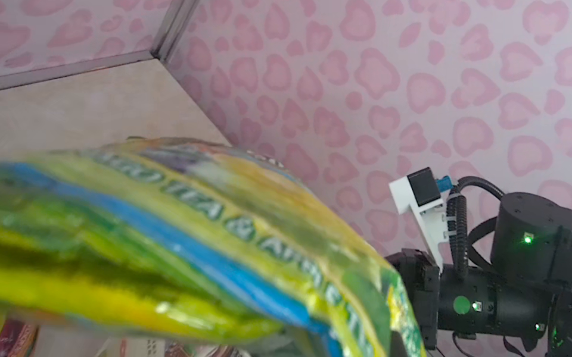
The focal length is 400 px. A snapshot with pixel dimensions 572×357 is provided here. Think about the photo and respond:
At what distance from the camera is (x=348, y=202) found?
0.84 meters

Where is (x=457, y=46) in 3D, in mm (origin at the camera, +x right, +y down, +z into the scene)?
(283, -204, 600)

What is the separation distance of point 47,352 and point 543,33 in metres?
0.75

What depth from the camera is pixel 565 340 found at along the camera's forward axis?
1.006ft

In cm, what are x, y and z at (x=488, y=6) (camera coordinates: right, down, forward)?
(31.5, -25.0, 55.0)

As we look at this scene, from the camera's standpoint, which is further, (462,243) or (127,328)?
(462,243)

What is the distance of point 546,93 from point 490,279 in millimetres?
361

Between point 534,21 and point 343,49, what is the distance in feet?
1.08

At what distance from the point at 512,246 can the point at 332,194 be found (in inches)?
21.31

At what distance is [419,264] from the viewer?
0.37 meters

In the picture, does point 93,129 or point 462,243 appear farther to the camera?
point 93,129

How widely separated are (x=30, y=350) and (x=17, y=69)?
0.43 metres

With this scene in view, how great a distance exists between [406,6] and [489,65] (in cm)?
16.8

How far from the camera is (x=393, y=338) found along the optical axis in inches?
3.09

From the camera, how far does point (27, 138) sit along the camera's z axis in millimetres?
675

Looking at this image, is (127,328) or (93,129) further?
(93,129)

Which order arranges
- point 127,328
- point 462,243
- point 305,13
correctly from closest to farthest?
1. point 127,328
2. point 462,243
3. point 305,13

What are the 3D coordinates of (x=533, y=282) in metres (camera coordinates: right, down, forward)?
(0.217, 0.087, 0.326)

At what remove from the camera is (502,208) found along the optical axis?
333 mm

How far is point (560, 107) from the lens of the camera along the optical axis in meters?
0.55

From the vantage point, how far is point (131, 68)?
2.764 ft

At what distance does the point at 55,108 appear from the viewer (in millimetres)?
721

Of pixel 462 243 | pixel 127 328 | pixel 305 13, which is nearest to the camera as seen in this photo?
pixel 127 328
